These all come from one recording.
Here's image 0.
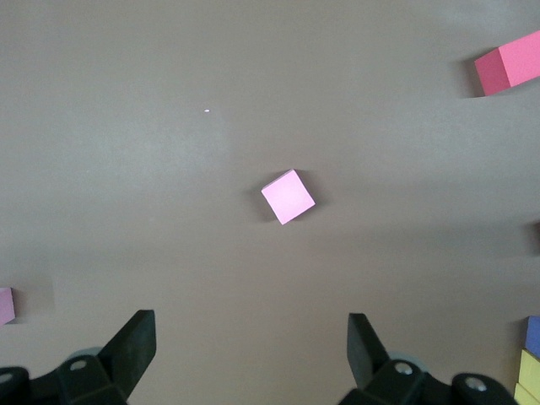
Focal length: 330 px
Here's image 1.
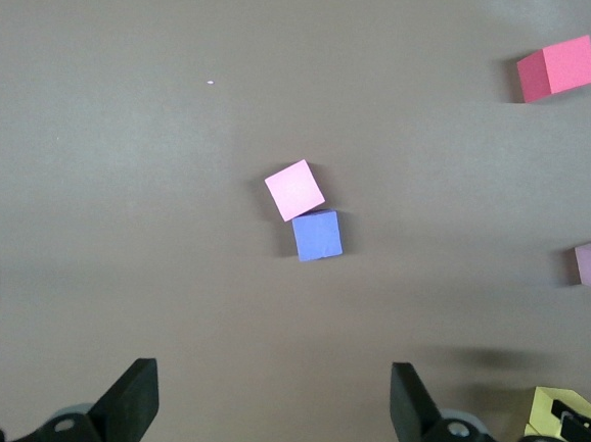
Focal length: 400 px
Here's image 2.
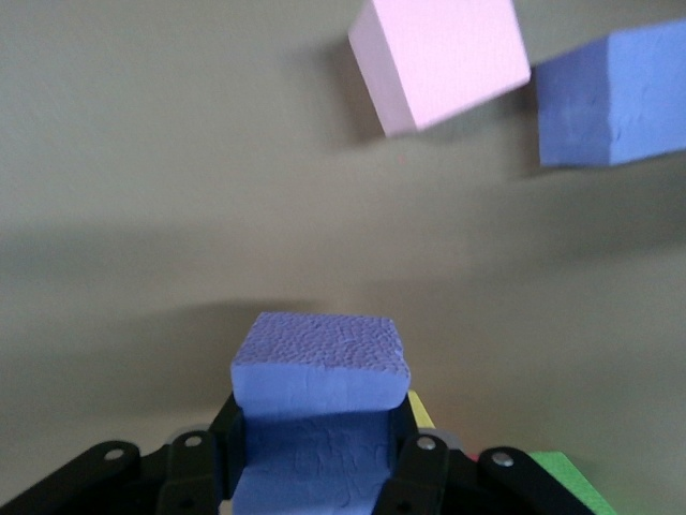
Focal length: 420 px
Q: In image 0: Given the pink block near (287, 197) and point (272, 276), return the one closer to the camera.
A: The pink block near (287, 197)
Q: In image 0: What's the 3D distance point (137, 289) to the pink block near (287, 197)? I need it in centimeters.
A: Approx. 32.6 centimetres
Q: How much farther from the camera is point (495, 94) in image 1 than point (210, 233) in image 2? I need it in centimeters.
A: 32.3 centimetres
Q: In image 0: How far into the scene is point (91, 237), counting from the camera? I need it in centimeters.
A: Approx. 58.0 centimetres
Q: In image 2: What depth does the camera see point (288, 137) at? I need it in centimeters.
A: Approx. 24.0 centimetres
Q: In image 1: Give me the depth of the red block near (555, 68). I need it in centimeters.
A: Approx. 50.8 centimetres
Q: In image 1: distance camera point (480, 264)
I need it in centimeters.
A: Approx. 59.3 centimetres
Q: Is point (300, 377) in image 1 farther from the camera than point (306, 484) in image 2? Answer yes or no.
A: Yes
